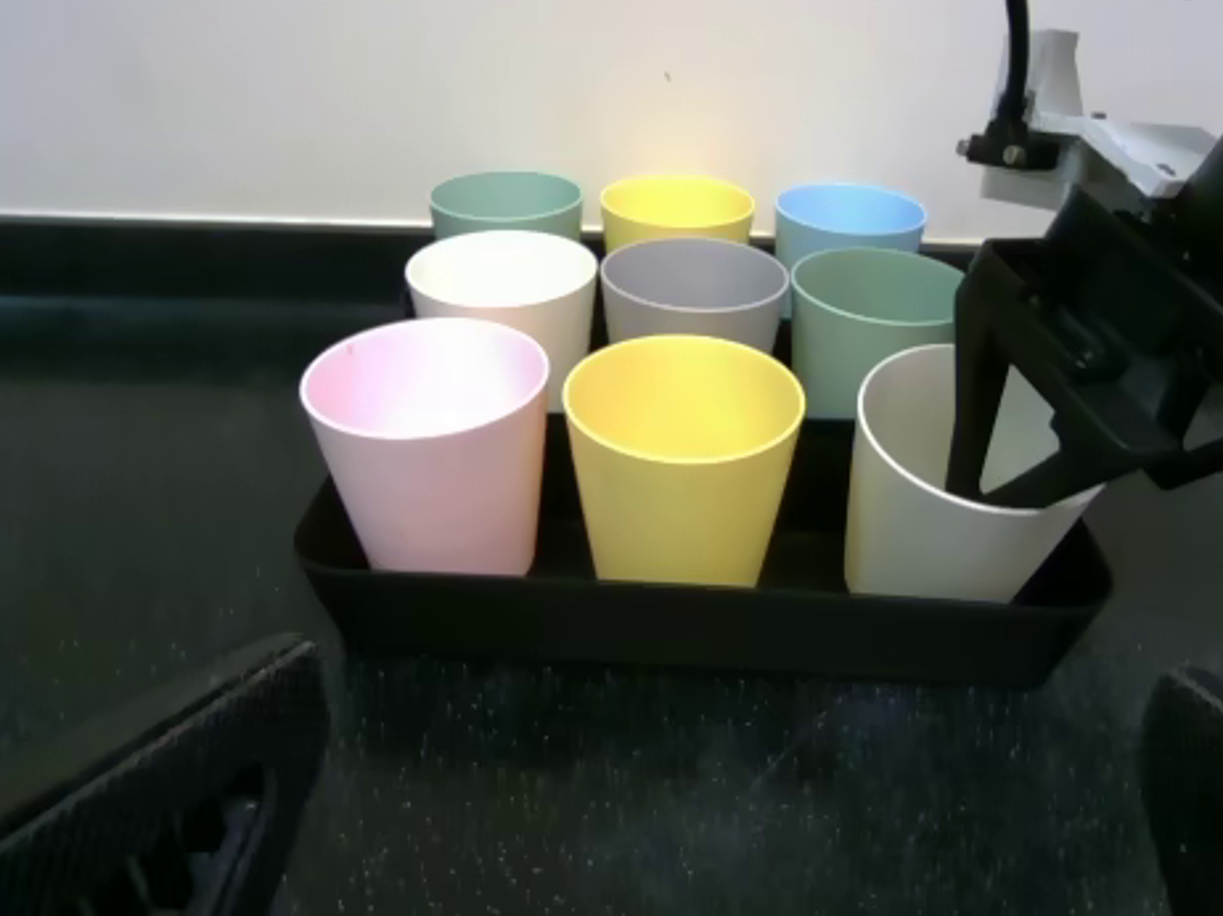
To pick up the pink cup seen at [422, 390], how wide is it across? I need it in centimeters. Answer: About 6.5 centimeters.
